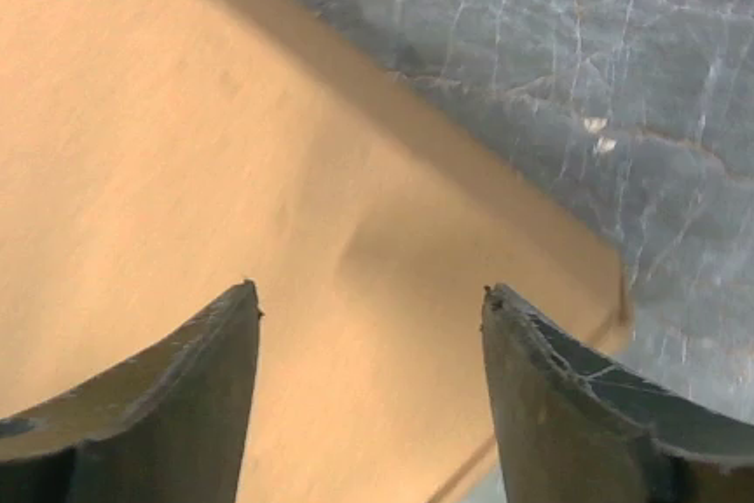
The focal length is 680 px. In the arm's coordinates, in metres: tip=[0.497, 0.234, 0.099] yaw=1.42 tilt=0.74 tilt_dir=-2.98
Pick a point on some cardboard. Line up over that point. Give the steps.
Cardboard: pixel (88, 126)
Spot straight below the gripper: (396, 271)
Gap right in the image ≈ -0.088 m
Gap up in the image ≈ 0.035 m
Image right, in the arm's axes = (cos(yaw), sin(yaw)) = (cos(1.42), sin(1.42)) = (0.150, 0.989)
Image up, in the arm's axes = (-sin(yaw), cos(yaw)) = (-0.989, 0.150)
Move = gap right × image right + gap up × image up = -0.088 × (0.150, 0.989) + 0.035 × (-0.989, 0.150) = (-0.048, -0.082) m
New position = tip + move = (0.497, 0.234) + (-0.048, -0.082) = (0.449, 0.152) m
Distance to move = √((-0.048)² + (-0.082)²) = 0.095 m
Lined up already (within 0.02 m)? 0.095 ≥ 0.02, so no
